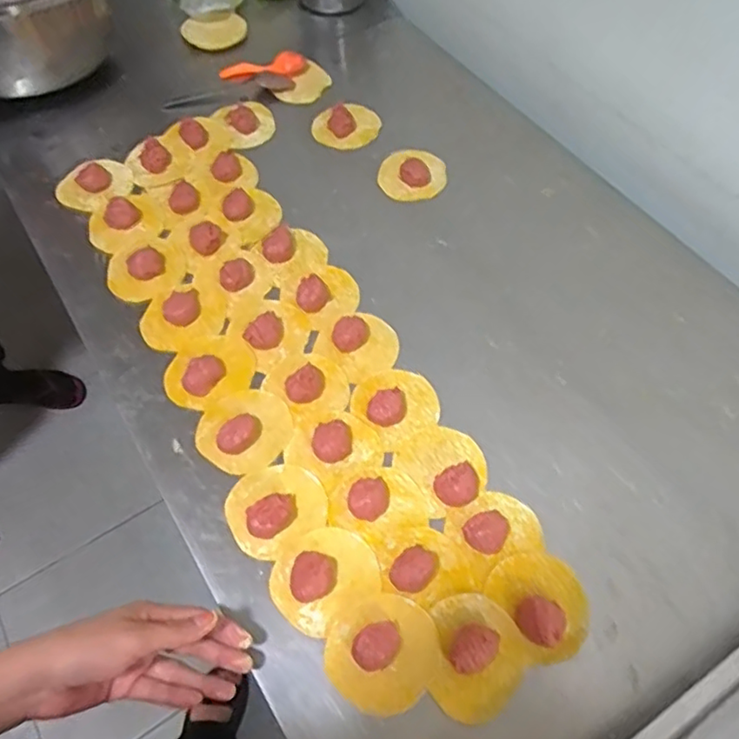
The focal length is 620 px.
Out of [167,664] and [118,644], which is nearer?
[118,644]

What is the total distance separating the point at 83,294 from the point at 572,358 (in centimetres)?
50.6

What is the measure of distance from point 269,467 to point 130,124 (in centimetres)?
52.8

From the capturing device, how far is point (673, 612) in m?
0.50

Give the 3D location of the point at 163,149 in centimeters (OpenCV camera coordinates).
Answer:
(-24.4, -26.0, 73.5)

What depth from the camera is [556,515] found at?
53.5 centimetres

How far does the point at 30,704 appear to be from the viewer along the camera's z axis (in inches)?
15.05

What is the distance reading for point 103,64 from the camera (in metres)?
0.78

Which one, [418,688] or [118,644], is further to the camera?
[418,688]

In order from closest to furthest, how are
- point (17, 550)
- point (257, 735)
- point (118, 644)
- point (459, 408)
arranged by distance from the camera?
point (118, 644) < point (459, 408) < point (257, 735) < point (17, 550)

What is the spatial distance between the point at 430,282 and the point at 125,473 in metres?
0.99

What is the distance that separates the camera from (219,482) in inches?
21.80

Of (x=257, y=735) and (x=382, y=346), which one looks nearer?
(x=382, y=346)

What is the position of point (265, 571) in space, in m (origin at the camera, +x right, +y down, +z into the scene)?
(-0.086, 0.167, 0.511)

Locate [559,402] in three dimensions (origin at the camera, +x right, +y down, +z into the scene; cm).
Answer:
(18.0, 3.2, 58.7)

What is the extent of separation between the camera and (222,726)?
3.433 ft

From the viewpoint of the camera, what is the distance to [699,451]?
0.56 metres

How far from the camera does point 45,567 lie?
1292 mm

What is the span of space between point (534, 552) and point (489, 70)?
0.68 m

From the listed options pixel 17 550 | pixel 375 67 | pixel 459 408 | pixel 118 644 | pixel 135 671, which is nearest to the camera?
pixel 118 644

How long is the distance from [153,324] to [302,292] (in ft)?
0.50

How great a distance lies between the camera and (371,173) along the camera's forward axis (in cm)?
73.5

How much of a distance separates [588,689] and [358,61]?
2.808 feet
